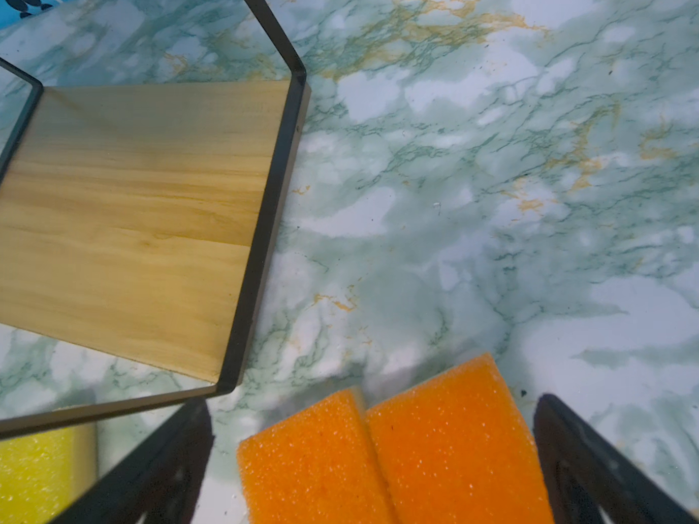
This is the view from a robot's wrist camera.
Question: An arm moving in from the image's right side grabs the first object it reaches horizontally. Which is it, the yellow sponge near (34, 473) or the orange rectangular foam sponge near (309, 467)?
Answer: the orange rectangular foam sponge

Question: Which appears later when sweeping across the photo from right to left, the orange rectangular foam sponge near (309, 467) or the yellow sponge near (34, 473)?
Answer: the yellow sponge

